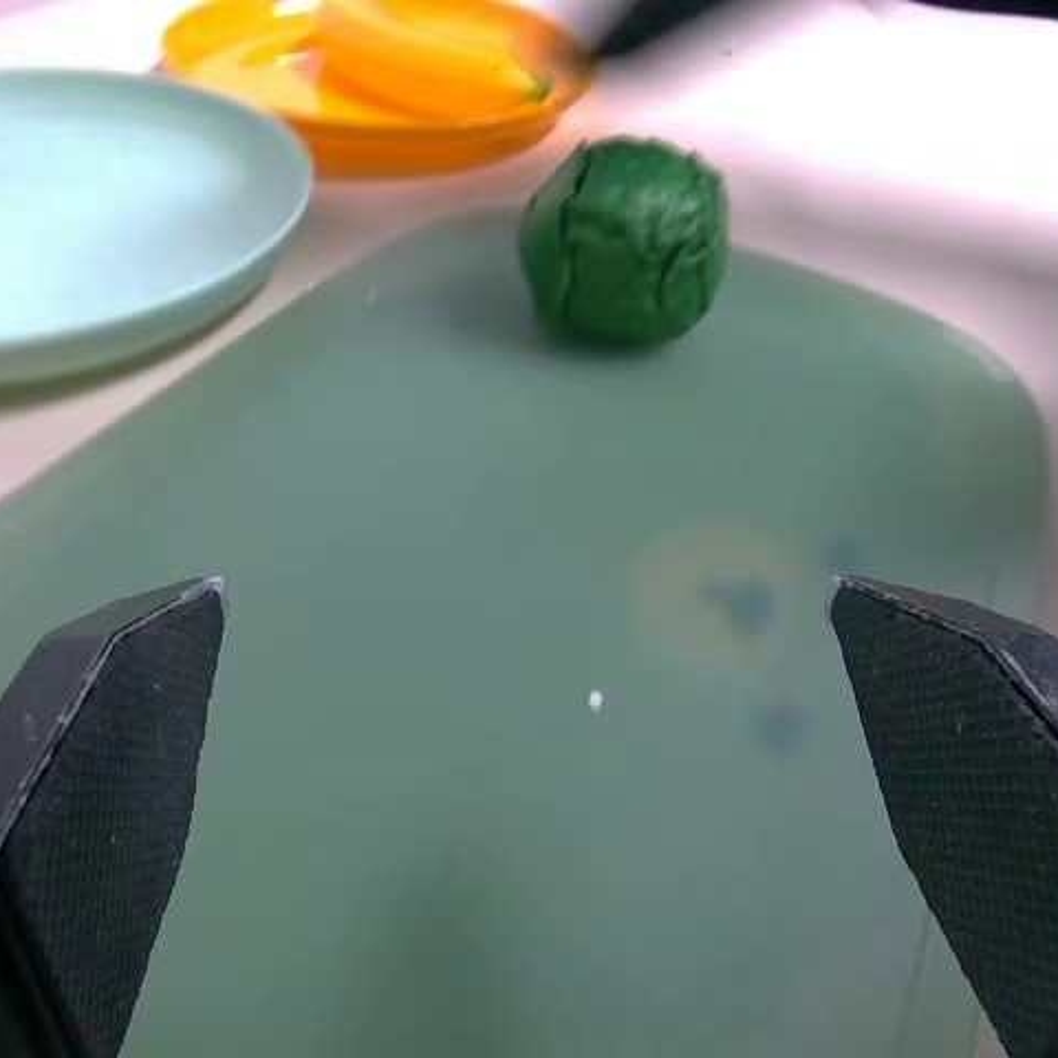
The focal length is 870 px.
Should the photographer's focus distance for the dark green ball be set farther or nearer compared with that for the yellow banana?
Nearer.
Moving a pointer leftward across the image, is the yellow banana reached after the dark green ball?
Yes.
Which of the dark green ball or the yellow banana would come nearer the other if slid rightward in the camera's view?
The yellow banana.
Turn the image upside down: which of the dark green ball or the yellow banana would now appear lower?
The yellow banana.
Measuring distance in pixels from the image's bottom edge, which of the dark green ball or the yellow banana is closer?
The dark green ball.
